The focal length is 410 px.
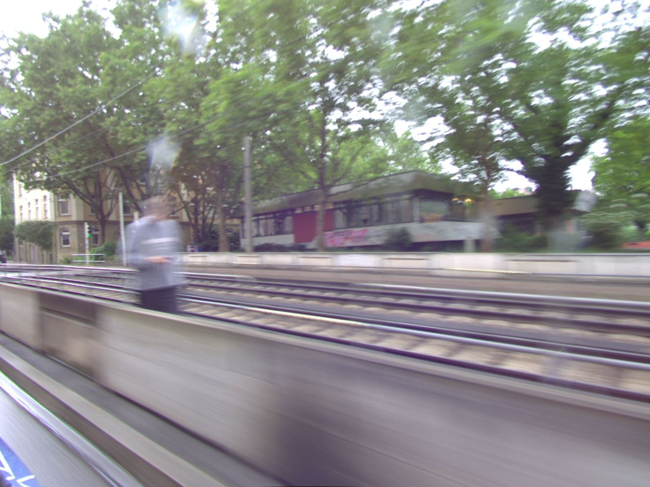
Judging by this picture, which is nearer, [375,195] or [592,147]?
[592,147]

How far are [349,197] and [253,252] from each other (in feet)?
44.6

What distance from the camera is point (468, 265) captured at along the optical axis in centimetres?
1276

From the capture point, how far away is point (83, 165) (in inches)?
1337

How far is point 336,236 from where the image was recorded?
3101cm

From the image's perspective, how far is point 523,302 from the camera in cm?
888

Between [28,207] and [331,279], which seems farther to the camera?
[28,207]

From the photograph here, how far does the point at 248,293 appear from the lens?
11.8 meters

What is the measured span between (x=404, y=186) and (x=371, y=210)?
13.1 m

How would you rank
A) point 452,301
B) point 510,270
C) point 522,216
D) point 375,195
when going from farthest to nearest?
point 522,216 > point 375,195 > point 510,270 > point 452,301

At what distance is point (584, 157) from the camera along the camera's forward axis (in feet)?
78.9

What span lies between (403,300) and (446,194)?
21481 mm

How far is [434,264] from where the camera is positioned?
1347 cm

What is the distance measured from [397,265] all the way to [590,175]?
38955 millimetres

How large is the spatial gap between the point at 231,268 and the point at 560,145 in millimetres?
26714

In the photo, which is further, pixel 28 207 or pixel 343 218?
pixel 28 207

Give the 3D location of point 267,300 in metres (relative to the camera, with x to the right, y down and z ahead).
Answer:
(-1.52, 1.46, 10.57)

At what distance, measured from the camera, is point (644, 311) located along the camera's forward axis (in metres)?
7.62

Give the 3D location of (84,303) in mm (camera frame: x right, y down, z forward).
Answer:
(-5399, 1305, 8949)

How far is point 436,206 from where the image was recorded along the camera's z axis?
30.6 m

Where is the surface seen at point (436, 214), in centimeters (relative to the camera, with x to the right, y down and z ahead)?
(830, -213, 3056)

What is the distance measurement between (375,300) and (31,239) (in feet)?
196

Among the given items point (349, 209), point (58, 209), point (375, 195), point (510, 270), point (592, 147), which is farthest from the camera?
point (58, 209)
